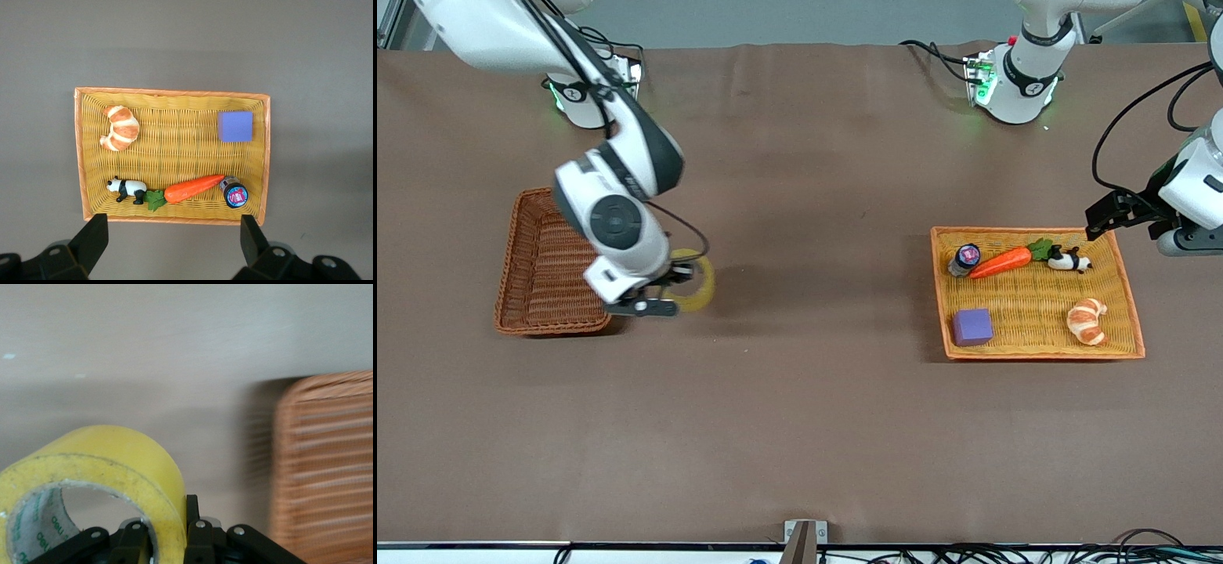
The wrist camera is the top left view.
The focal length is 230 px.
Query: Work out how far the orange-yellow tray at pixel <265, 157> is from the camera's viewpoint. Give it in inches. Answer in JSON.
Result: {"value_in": 18.5}
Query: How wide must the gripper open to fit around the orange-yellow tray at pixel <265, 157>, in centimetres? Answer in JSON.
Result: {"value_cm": 27.9}
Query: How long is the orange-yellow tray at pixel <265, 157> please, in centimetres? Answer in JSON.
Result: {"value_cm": 39.9}
